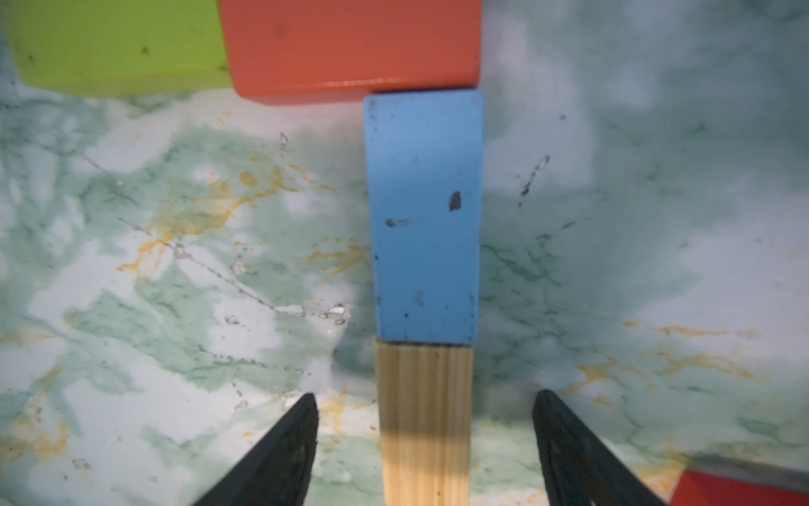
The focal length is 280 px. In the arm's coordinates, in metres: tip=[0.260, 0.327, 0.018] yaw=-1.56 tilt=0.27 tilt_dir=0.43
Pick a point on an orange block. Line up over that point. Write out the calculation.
Orange block: pixel (307, 49)
Going straight down, the gripper lands at: (421, 408)
Gap right in the image ≈ -0.026 m
Gap up in the image ≈ 0.097 m
Image right, in the arm's axes = (cos(yaw), sin(yaw)) = (cos(-1.56), sin(-1.56)) = (0.011, -1.000)
Image up, in the arm's axes = (-sin(yaw), cos(yaw)) = (1.000, 0.011)
Move = gap right × image right + gap up × image up = -0.026 × (0.011, -1.000) + 0.097 × (1.000, 0.011) = (0.097, 0.027) m
New position = tip + move = (0.260, 0.327) + (0.097, 0.027) = (0.357, 0.354) m
Length of the move = √(0.097² + 0.027²) = 0.101 m
Lined up to begin with (within 0.02 m)? 0.101 ≥ 0.02, so no
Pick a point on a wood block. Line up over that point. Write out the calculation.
Wood block: pixel (422, 373)
Going straight down, the gripper lands at: (421, 408)
Gap right in the image ≈ 0.001 m
Gap up in the image ≈ 0.018 m
Image right, in the arm's axes = (cos(yaw), sin(yaw)) = (cos(-1.56), sin(-1.56)) = (0.011, -1.000)
Image up, in the arm's axes = (-sin(yaw), cos(yaw)) = (1.000, 0.011)
Move = gap right × image right + gap up × image up = 0.001 × (0.011, -1.000) + 0.018 × (1.000, 0.011) = (0.018, -0.001) m
New position = tip + move = (0.260, 0.327) + (0.018, -0.001) = (0.278, 0.326) m
Length of the move = √(0.018² + (-0.001)²) = 0.018 m
Lined up to begin with (within 0.02 m)? 0.018 < 0.02, so yes
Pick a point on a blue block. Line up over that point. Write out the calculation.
Blue block: pixel (422, 127)
Going straight down, the gripper lands at: (421, 408)
Gap right in the image ≈ 0.001 m
Gap up in the image ≈ 0.081 m
Image right, in the arm's axes = (cos(yaw), sin(yaw)) = (cos(-1.56), sin(-1.56)) = (0.011, -1.000)
Image up, in the arm's axes = (-sin(yaw), cos(yaw)) = (1.000, 0.011)
Move = gap right × image right + gap up × image up = 0.001 × (0.011, -1.000) + 0.081 × (1.000, 0.011) = (0.081, 0.000) m
New position = tip + move = (0.260, 0.327) + (0.081, 0.000) = (0.341, 0.327) m
Length of the move = √(0.081² + 0.000²) = 0.081 m
Lined up to begin with (within 0.02 m)? 0.081 ≥ 0.02, so no
